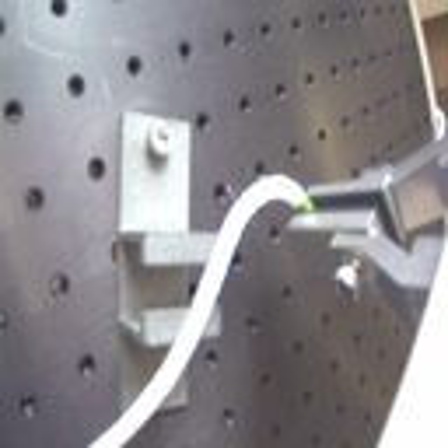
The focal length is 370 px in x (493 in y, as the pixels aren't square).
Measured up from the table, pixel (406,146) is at 0.0cm.
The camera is 13.0cm above the table.
